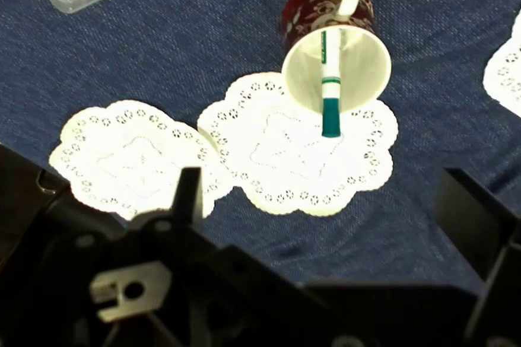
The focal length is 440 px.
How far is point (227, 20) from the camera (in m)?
0.44
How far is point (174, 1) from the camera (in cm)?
43.1
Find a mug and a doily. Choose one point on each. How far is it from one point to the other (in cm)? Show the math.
Mug: pixel (329, 6), depth ≈ 37.3 cm
Doily: pixel (299, 171), depth ≈ 57.3 cm
Offset in the image plane ≈ 15.8 cm
Depth offset = 57.3 - 37.3 = 20.0 cm
Straight-line distance = √(offset in the image plane² + depth offset²) = √(15.8² + 20.0²) = 25.5 cm
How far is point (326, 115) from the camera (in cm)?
39.4
